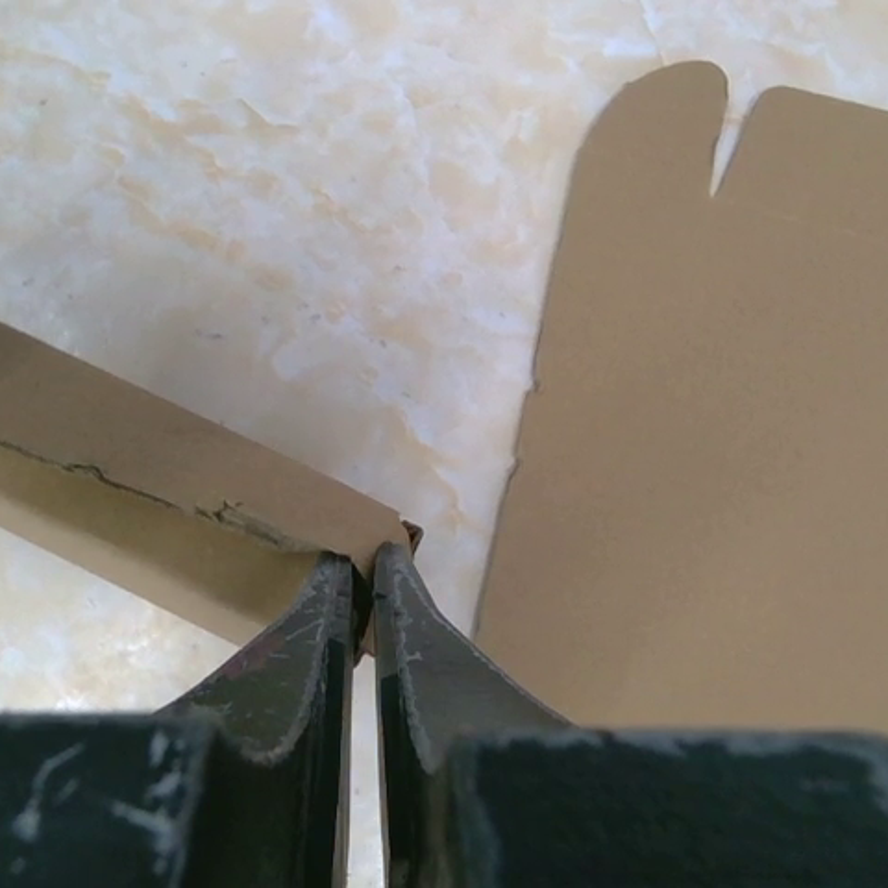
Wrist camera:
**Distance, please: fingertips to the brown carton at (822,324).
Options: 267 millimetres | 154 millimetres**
267 millimetres

